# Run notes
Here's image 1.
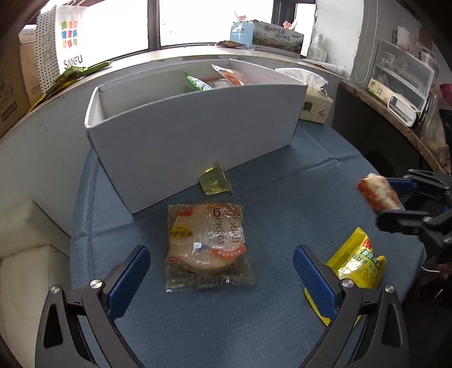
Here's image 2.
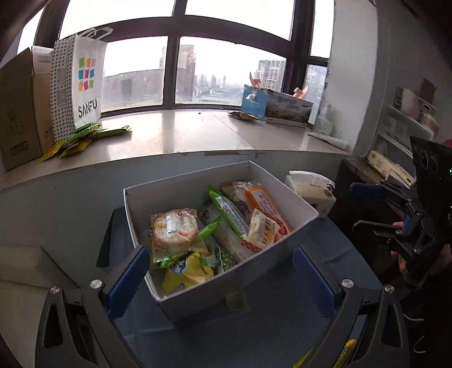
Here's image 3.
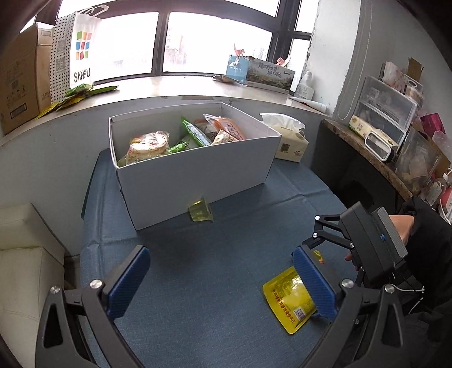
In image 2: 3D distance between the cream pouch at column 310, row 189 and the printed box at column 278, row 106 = 0.493 meters
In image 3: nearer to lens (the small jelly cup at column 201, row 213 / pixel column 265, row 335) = Pixel column 265, row 335
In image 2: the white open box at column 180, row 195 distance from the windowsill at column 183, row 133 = 0.234 meters
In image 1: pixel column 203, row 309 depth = 0.134 meters
